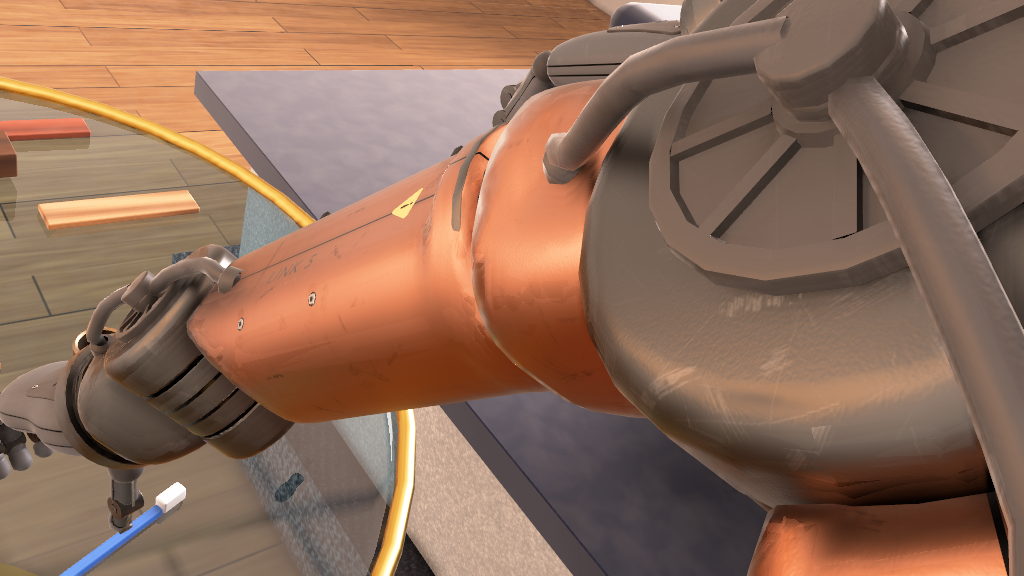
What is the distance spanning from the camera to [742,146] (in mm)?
106

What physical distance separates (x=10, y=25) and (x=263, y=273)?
9.533 ft

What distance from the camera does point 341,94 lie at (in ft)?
4.951

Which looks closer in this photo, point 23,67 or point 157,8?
point 23,67

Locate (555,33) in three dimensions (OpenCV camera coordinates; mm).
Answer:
(224, -1308, 4219)

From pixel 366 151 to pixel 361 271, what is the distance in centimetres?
119.2

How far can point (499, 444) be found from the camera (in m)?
0.932

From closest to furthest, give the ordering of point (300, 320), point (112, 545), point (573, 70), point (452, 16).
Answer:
point (300, 320) → point (573, 70) → point (112, 545) → point (452, 16)

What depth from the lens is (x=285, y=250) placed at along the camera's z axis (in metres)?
0.276

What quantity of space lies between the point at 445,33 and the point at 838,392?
151.77 inches

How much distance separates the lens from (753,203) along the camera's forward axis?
9.9 centimetres

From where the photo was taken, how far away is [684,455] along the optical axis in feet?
3.313

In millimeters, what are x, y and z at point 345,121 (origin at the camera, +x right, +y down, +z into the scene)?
(-290, -290, 1431)

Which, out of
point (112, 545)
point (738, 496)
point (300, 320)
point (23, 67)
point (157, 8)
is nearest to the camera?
point (300, 320)

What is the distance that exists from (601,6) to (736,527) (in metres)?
4.333

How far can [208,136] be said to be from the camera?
244.6cm

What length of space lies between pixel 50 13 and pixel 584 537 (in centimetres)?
276.3

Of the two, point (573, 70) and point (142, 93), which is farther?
point (142, 93)

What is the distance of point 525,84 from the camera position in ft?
1.227

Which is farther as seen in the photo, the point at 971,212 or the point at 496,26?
the point at 496,26

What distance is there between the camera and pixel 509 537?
107.8 cm

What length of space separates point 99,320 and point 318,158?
99.9 cm

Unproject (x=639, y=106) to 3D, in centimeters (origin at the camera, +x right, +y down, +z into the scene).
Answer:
(2.1, -2.9, 13.3)
